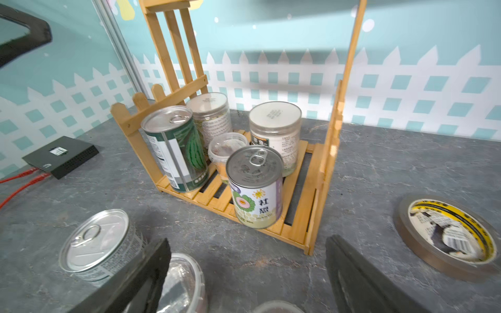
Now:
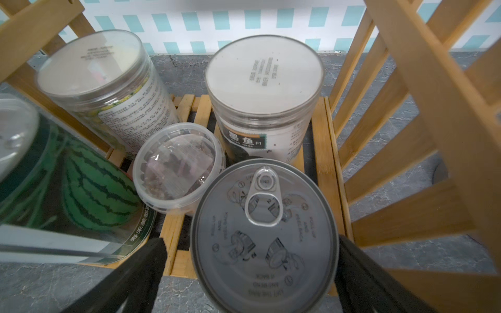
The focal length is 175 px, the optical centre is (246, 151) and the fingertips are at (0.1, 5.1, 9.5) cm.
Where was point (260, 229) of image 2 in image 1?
[253, 165]
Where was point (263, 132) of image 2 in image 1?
[268, 137]
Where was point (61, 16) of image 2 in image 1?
[199, 85]
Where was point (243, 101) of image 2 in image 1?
[261, 122]
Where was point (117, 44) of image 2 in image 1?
[217, 97]
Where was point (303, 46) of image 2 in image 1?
[297, 107]
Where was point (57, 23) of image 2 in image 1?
[197, 87]
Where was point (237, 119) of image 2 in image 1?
[257, 129]
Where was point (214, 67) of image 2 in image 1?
[254, 110]
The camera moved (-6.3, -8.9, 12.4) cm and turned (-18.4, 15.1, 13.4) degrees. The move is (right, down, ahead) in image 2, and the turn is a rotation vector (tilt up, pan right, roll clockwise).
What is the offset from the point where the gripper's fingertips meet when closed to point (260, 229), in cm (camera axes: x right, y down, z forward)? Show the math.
Same point in image 1: (253, 165)
Lens distortion: small
Without the rotation = (253, 165) rotated by (18.4, -15.1, -13.4) degrees = (202, 111)
Shift in y = 111 − 229 = -118 px
Pixels from centre = 111 − 151 = -40 px
Depth = (focal length × move down − pixels from centre × move ahead) ÷ shift = (175 × (-8.9) − (-40) × 12.4) ÷ (-118) = (-1557.5 − (-496)) ÷ (-118) = -1061.5 ÷ (-118) = 9.0 cm
Right of the camera ≈ 0.7 cm
Down from the camera ≈ 3.7 cm
From the fingertips = (right, down, depth) − fingertips = (0.7, 3.7, 9.0) − (0.1, 5.1, 9.5) = (0.6, -1.4, -0.5) cm
Between the fingers? maybe
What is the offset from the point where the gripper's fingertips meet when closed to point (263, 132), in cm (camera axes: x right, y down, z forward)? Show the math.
Same point in image 1: (268, 137)
Lens distortion: small
Without the rotation = (268, 137) rotated by (18.4, -15.1, -13.4) degrees = (210, 77)
Shift in y = 77 − 132 = -55 px
Pixels from centre = 77 − 151 = -74 px
Depth = (focal length × move down − pixels from centre × move ahead) ÷ shift = (175 × (-8.9) − (-74) × 12.4) ÷ (-55) = (-1557.5 − (-917.6)) ÷ (-55) = -639.9 ÷ (-55) = 11.6 cm
Right of the camera = (x − centre x) × depth ÷ focal length = (263 − 246) × 11.6 ÷ 175 = 1.1 cm
Down from the camera = (y − centre y) × depth ÷ focal length = (132 − 151) × 11.6 ÷ 175 = -1.3 cm
From the fingertips = (right, down, depth) − fingertips = (1.1, -1.3, 11.6) − (0.1, 5.1, 9.5) = (1.0, -6.4, 2.1) cm
Between the fingers? no
